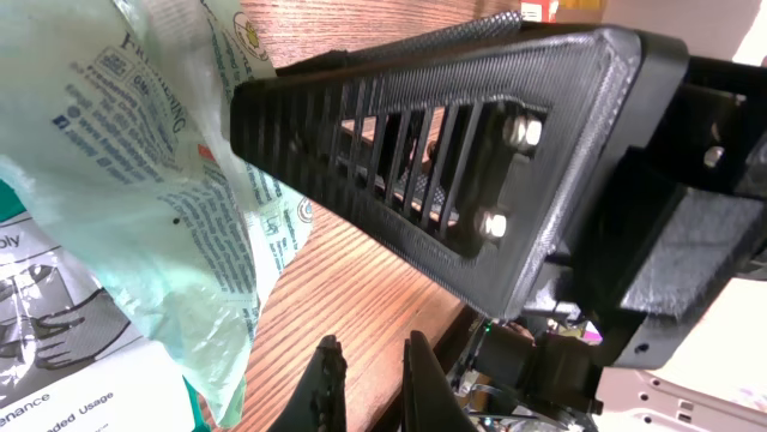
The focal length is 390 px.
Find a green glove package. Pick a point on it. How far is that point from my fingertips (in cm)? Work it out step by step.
Where the fingertips would meet: at (380, 354), depth ~ 9.5 cm
Green glove package: at (78, 46), depth ~ 9.2 cm
Ahead = object depth - fingertip depth = 9.2 - 9.5 = -0.3 cm
Right of the fingertips ~ -7.2 cm
Down from the fingertips ~ -7.5 cm
Straight-line distance = sqrt(ahead**2 + right**2 + down**2) = sqrt((-0.3)**2 + (-7.2)**2 + (-7.5)**2) = 10.4 cm
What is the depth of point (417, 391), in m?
0.07
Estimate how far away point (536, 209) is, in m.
0.08
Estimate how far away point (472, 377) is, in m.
0.44
